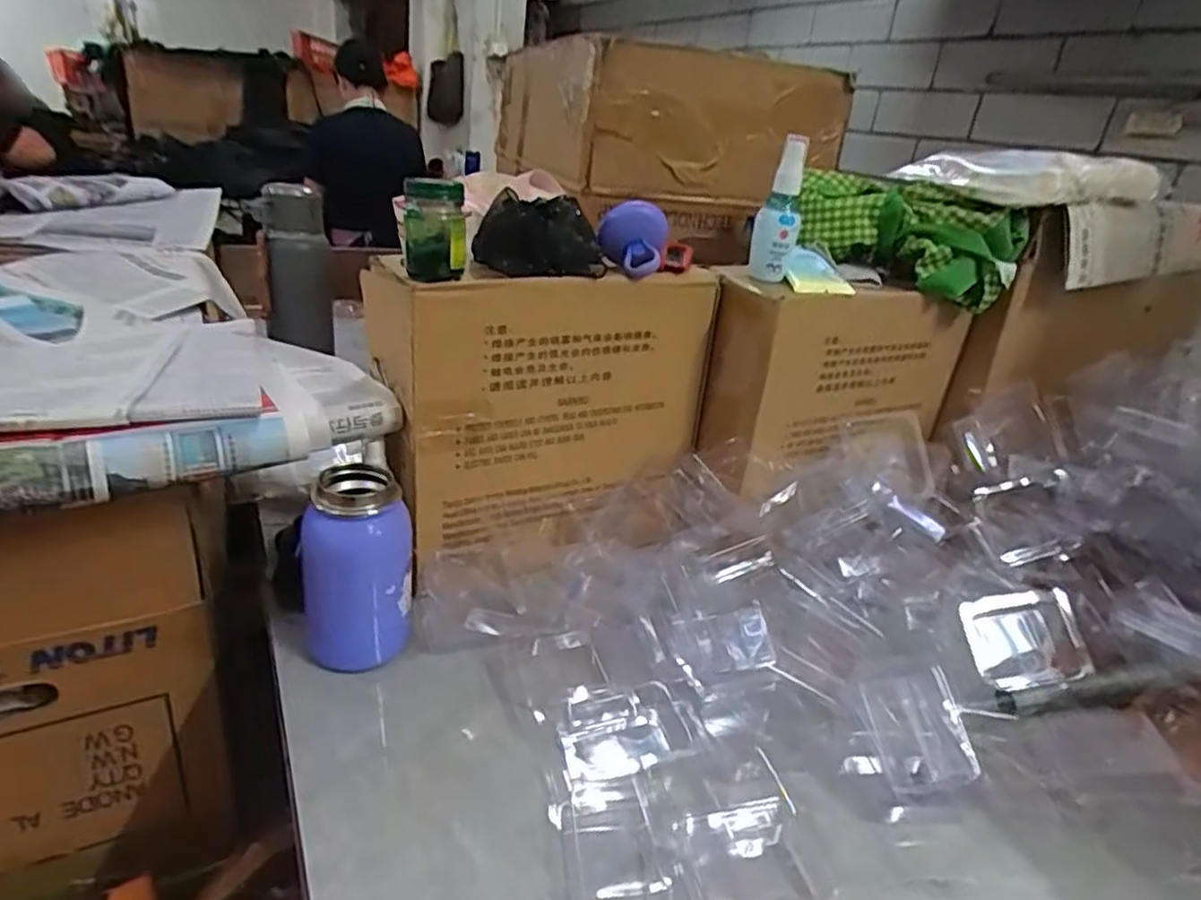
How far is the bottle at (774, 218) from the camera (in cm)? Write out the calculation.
Edge pixels: (801, 135), (763, 282)
Real size ≈ 13.4 cm
Apparent size = √((801 − 763)² + (282 − 135)²) = 152 px
Focal length ≈ 710 px
Distance = focal length × real size / apparent size = 710 × 13.4 / 152 = 62.6 cm
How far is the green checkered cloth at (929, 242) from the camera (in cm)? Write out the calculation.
Edge pixels: (799, 204), (1017, 267)
Real size ≈ 22.2 cm
Apparent size = √((1017 − 799)² + (267 − 204)²) = 227 px
Distance = focal length × real size / apparent size = 710 × 22.2 / 227 = 69.4 cm
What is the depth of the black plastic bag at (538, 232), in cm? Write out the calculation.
Edge pixels: (471, 247), (599, 247)
Real size ≈ 10.4 cm
Apparent size = 599 − 471 = 128 px
Distance = focal length × real size / apparent size = 710 × 10.4 / 128 = 57.7 cm
